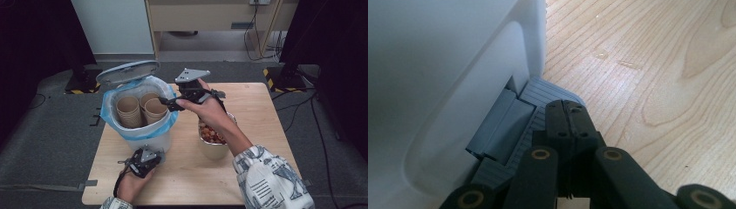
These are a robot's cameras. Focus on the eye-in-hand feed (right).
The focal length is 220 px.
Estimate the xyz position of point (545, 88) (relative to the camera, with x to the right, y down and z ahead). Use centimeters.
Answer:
(-0.4, -0.8, 11.3)

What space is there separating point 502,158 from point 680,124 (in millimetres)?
100

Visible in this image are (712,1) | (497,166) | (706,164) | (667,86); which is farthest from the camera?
(712,1)

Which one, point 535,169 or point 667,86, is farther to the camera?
point 667,86

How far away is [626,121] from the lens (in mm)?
127

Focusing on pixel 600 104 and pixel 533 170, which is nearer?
pixel 533 170

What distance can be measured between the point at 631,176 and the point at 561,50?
0.11 meters

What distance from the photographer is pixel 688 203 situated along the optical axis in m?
0.06

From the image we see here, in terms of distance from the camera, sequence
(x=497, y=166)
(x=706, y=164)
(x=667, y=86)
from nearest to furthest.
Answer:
(x=497, y=166) → (x=706, y=164) → (x=667, y=86)

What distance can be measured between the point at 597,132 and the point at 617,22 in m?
0.11

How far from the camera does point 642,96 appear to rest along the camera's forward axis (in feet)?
0.44

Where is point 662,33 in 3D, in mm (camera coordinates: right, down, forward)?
(76, -48, 156)

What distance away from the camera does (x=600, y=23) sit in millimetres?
161

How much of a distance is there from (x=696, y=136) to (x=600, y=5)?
4.37 inches

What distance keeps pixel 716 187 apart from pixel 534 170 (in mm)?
101

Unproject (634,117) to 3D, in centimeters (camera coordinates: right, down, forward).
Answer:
(4.7, 0.8, 12.9)

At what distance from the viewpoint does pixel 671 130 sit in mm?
125

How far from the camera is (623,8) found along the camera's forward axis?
0.17m

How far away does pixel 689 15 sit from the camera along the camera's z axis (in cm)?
16.4

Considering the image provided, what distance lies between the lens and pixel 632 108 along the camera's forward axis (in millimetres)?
131

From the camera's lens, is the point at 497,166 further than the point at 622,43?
No

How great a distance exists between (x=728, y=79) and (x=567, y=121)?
11.5 cm

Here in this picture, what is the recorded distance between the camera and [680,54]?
0.487 ft
